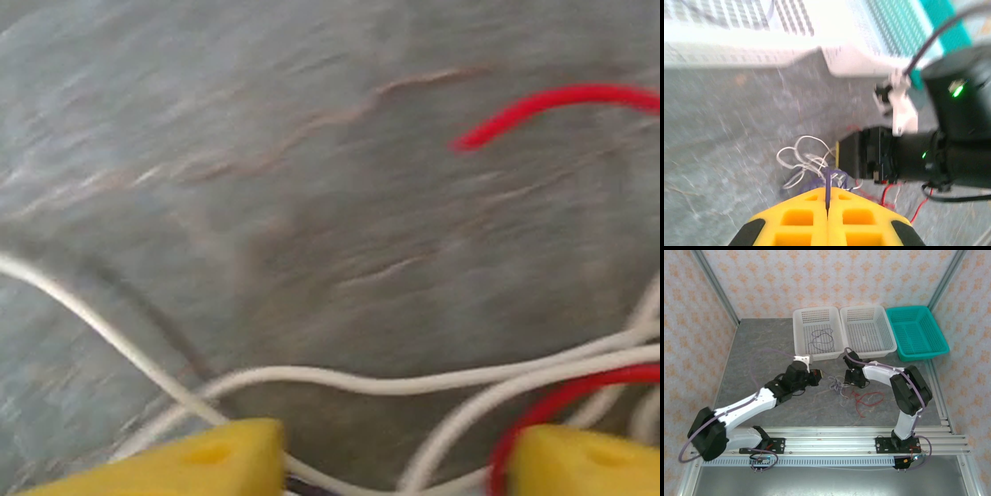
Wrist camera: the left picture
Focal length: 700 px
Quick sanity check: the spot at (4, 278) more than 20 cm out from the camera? no
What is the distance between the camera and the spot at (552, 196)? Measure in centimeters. approximately 8.1 cm
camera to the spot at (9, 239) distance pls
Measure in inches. approximately 4.0 in
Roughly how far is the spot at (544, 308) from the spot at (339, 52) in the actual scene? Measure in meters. approximately 0.040 m
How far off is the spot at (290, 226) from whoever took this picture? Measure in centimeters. approximately 9.0 cm
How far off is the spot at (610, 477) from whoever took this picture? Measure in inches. approximately 2.8 in
